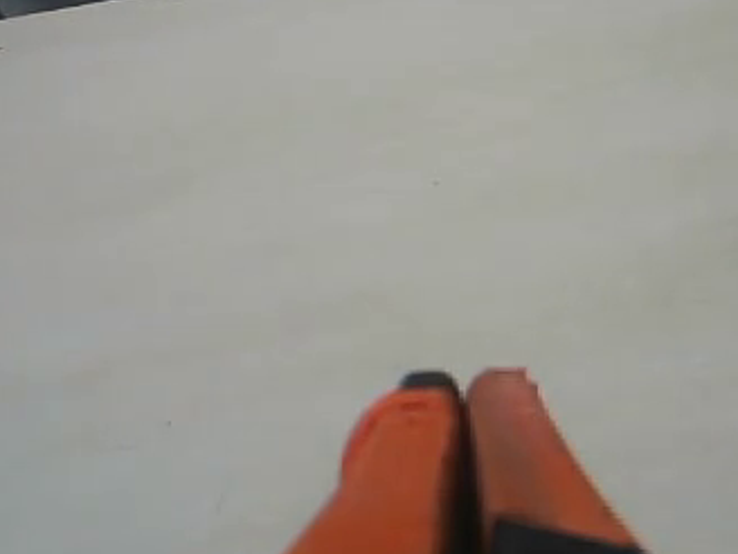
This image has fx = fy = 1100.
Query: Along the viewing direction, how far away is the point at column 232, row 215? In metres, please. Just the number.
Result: 0.472
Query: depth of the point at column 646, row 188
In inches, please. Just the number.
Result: 17.2
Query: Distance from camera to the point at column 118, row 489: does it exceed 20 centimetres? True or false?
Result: true
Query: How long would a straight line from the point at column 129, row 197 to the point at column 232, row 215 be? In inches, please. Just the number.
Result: 2.1
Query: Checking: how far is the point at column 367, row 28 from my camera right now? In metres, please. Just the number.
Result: 0.586
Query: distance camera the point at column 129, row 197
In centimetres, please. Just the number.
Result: 49.6
